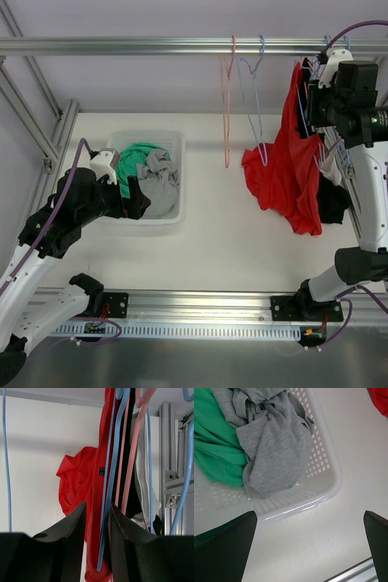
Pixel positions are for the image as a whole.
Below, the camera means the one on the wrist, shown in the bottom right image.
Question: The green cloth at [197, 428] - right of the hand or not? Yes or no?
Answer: no

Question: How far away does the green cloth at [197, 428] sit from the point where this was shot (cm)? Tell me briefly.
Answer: 27.8 cm or so.

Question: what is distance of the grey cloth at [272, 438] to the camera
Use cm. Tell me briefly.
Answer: About 28.0 cm.

